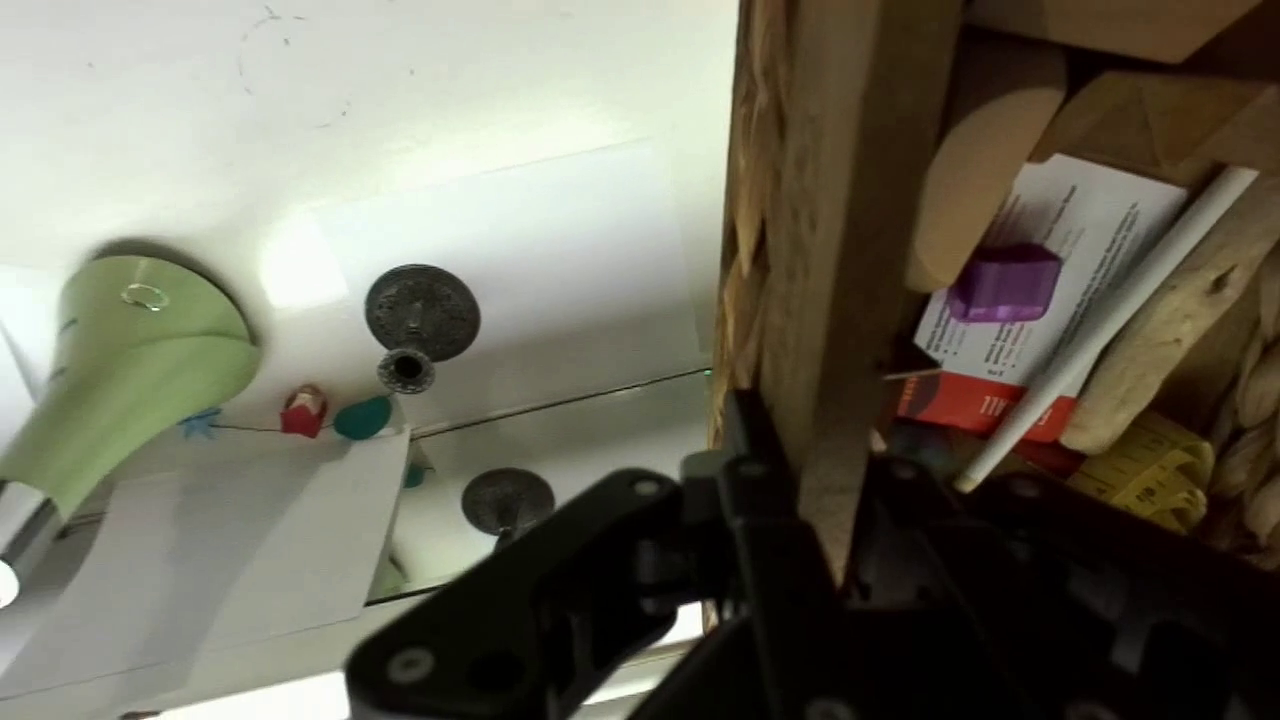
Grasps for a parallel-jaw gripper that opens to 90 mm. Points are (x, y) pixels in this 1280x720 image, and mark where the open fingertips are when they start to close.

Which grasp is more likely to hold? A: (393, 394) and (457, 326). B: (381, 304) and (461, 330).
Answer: A

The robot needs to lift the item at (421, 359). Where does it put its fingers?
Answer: [[371, 342], [450, 363]]

